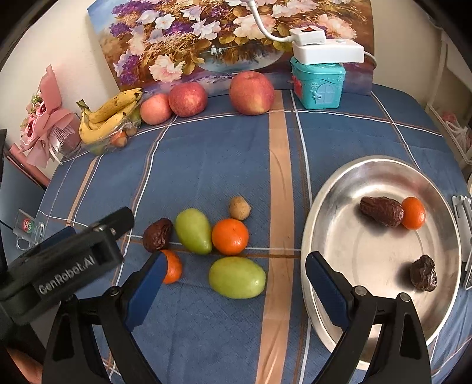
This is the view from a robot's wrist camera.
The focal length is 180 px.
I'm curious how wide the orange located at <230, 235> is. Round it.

0.04 m

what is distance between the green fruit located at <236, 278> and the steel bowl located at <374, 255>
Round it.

0.15 m

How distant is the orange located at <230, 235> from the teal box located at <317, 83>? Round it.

0.25 m

